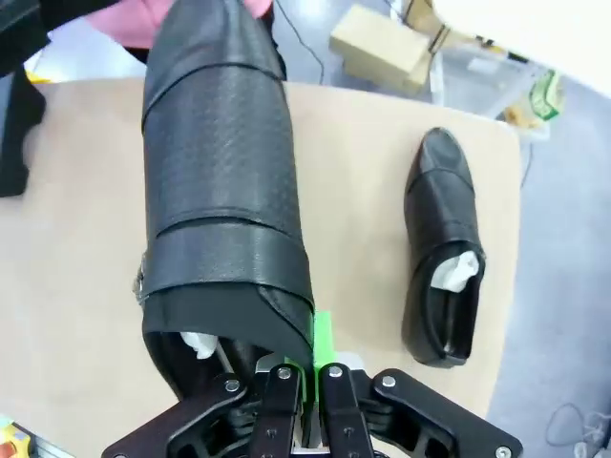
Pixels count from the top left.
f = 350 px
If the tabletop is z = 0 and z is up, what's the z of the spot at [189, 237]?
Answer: 28.7 centimetres
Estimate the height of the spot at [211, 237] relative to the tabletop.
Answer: 28.9 centimetres
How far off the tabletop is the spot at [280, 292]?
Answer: 28.7 centimetres
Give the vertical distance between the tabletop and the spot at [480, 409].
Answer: 0.0 centimetres
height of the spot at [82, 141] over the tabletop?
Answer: 0.0 centimetres
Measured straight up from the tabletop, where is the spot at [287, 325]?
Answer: 28.8 centimetres
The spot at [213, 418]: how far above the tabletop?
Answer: 31.2 centimetres
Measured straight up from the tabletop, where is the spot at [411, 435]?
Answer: 30.9 centimetres
